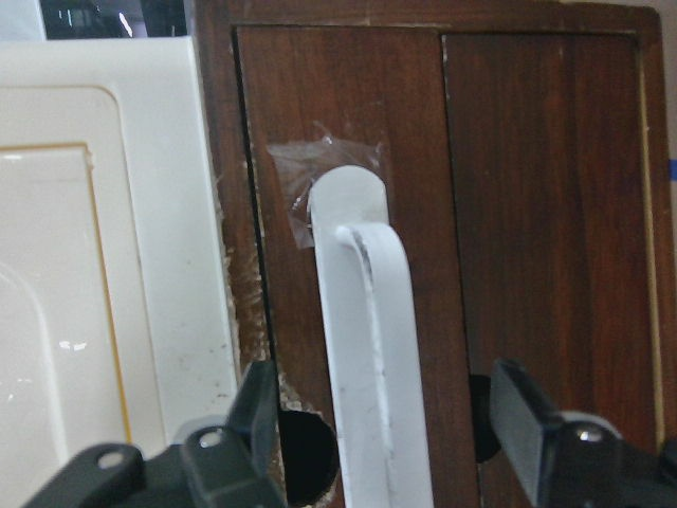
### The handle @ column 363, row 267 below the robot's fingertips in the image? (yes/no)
No.

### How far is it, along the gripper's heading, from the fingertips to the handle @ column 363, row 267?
Roughly 8 mm ahead of the tips.

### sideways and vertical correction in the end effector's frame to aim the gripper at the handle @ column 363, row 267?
Go 6 mm to the left and 33 mm up.

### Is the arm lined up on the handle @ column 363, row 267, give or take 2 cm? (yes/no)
No.

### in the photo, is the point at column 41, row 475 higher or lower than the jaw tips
In the photo, the point at column 41, row 475 appears lower than the jaw tips.

